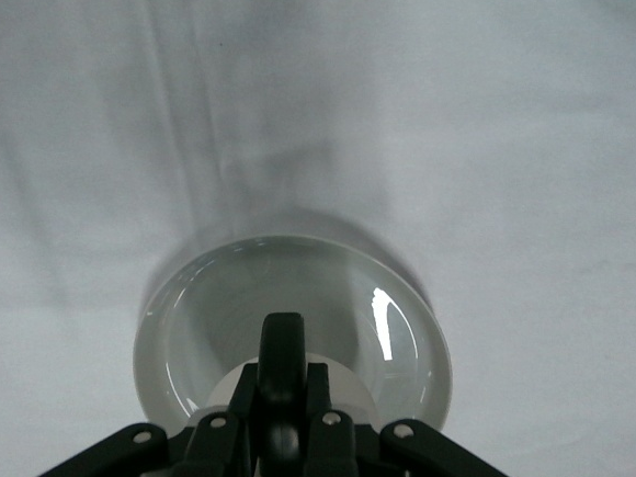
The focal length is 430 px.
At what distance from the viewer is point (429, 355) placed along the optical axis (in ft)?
0.800

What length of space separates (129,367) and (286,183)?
157 mm

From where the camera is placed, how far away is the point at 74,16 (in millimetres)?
207

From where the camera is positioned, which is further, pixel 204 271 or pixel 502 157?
pixel 204 271

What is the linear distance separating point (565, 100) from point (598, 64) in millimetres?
20

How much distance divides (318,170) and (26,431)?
0.889ft

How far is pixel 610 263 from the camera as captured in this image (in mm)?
224

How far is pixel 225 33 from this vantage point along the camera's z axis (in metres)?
0.205

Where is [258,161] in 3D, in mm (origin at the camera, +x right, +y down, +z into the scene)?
(-31, -40, 222)

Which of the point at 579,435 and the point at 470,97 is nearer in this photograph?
the point at 470,97

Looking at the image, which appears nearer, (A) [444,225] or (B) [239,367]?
(B) [239,367]

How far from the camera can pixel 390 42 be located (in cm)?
20.1

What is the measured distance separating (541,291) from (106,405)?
277 millimetres

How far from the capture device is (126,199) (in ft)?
0.766

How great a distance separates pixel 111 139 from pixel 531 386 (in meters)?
0.275

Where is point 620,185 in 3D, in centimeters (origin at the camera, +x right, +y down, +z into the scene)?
(15.1, -2.6, 21.2)

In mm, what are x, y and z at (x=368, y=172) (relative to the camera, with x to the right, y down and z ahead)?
(26, -34, 220)

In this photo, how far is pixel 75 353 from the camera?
10.51 inches

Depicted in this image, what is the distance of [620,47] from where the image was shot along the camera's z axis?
0.194 m

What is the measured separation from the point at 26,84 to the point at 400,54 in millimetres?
194

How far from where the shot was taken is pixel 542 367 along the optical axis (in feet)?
0.804

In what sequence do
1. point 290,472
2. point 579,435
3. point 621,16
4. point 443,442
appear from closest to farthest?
point 443,442 → point 290,472 → point 621,16 → point 579,435

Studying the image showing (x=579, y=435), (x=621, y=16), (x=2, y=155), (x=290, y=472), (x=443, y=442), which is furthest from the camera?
(x=579, y=435)
